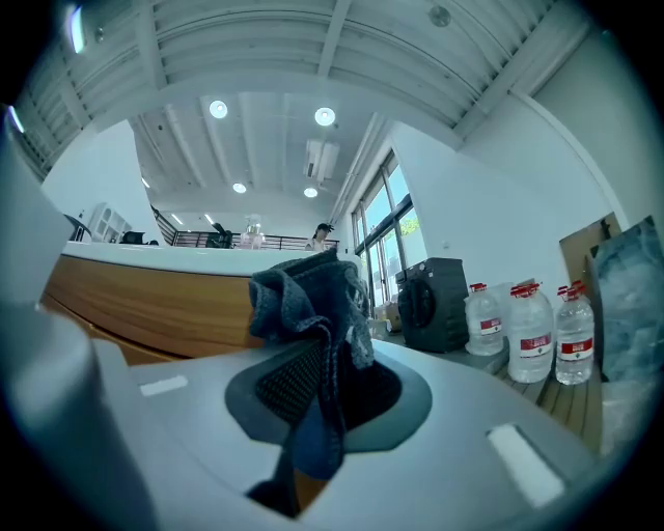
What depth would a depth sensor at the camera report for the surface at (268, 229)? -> Around 6.6 m
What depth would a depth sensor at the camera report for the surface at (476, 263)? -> Around 1.5 m
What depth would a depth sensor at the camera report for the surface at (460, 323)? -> Around 1.1 m
